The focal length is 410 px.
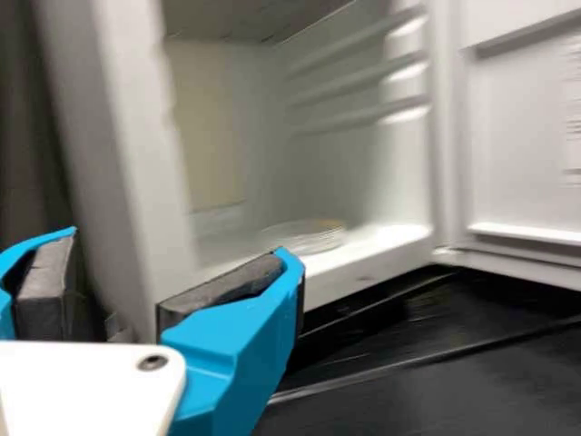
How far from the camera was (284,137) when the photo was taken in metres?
0.61
